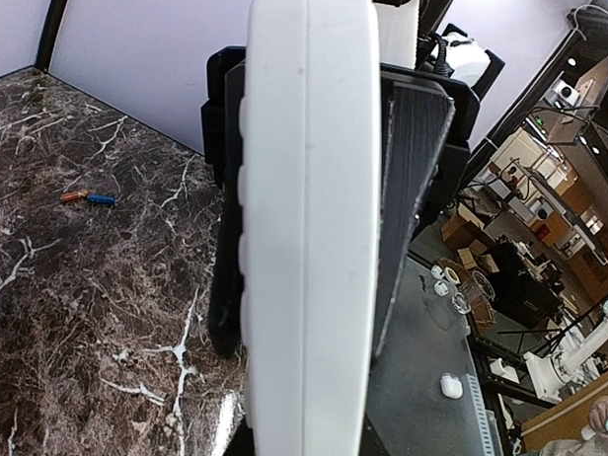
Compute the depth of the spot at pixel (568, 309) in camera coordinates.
Approximately 350.3 centimetres.

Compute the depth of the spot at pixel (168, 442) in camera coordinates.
Approximately 27.0 centimetres.

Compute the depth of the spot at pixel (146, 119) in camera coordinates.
Approximately 69.4 centimetres.

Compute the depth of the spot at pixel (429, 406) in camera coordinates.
Approximately 50.3 centimetres.

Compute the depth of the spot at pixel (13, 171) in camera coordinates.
Approximately 36.1 centimetres.

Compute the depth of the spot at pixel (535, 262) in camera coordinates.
Approximately 326.8 centimetres.

